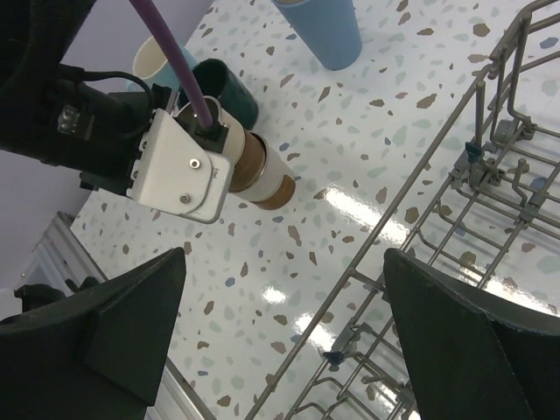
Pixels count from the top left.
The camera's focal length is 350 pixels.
Roughly how far is the surface at (157, 109) from the surface at (139, 52) in the actual scene?
15.7 inches

Is the gap between the camera and the surface at (12, 122) smaller than 4 inches? (Y/N)
N

Tell me how far into the scene the surface at (70, 268) sits, measured from the camera.
24.2 inches

Not the pixel distance, the real one: how far is the surface at (70, 268) from the surface at (177, 325)?
11.2 inches

